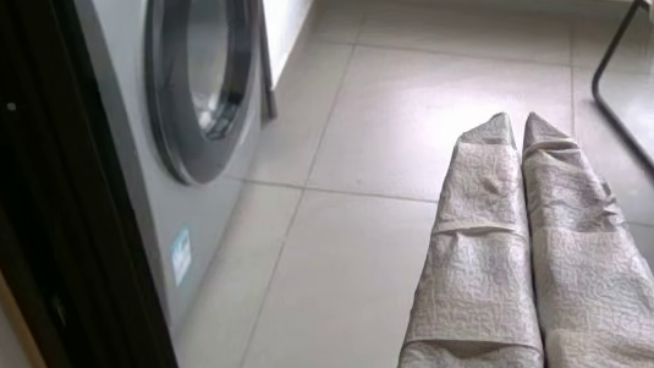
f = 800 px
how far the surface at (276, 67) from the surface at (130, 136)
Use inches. Looks like 30.2 inches.
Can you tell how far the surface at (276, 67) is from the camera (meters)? The surface at (276, 67) sits about 1.841 meters away.
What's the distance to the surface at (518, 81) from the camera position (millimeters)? 1931 millimeters from the camera.
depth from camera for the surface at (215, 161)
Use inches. 54.8 inches from the camera.
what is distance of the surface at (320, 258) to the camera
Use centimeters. Roughly 156.9 centimeters from the viewpoint.
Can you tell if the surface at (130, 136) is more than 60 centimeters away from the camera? Yes.
